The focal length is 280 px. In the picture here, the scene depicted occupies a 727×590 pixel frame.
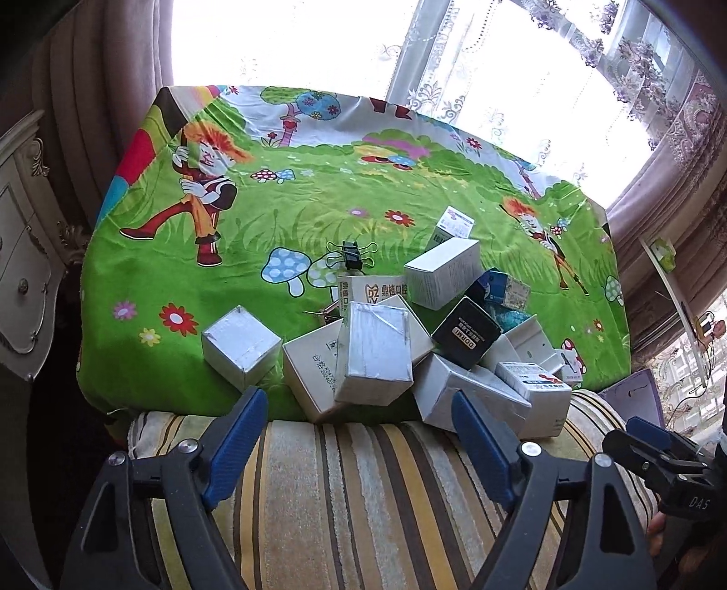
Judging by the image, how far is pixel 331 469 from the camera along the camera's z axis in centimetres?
13.5

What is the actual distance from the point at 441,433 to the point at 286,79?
746 millimetres

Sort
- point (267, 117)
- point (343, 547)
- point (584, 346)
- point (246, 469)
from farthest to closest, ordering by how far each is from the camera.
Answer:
point (267, 117), point (584, 346), point (246, 469), point (343, 547)

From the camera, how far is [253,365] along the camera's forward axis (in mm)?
172

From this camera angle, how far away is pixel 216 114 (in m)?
0.33

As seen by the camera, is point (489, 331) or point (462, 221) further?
point (462, 221)

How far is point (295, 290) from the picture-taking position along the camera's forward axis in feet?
0.83

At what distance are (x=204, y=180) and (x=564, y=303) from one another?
21.98 inches

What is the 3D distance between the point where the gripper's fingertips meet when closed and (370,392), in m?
0.01

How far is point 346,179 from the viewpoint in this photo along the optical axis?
38.3 centimetres

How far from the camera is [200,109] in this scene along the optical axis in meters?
0.29

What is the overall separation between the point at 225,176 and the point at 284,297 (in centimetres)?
22.8

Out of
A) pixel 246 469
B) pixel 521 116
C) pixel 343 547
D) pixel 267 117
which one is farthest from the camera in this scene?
pixel 521 116

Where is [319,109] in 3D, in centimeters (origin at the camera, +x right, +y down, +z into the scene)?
(-8.1, -42.8, 46.7)

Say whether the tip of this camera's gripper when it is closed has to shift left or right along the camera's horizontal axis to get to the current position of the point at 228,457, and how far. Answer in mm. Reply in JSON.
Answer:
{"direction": "left", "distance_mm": 39}

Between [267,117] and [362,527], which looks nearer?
[362,527]

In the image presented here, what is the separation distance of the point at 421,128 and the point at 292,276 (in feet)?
1.70

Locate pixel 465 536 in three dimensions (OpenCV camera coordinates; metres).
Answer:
(0.055, 0.114, 0.102)

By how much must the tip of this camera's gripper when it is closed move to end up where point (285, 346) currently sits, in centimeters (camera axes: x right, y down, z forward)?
(-4.5, -1.5, 3.9)

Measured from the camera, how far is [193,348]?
19.3 cm

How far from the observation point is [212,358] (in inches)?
7.10

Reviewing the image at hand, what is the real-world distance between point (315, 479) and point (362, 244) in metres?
0.25

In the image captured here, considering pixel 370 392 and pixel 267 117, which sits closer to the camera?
pixel 370 392

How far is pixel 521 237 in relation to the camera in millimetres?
431

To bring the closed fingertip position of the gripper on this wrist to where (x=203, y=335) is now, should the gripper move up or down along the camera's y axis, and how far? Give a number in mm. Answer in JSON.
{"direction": "up", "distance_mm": 20}

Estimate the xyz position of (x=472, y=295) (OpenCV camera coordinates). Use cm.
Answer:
(12.9, -2.1, 29.9)

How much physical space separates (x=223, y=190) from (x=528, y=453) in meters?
0.39
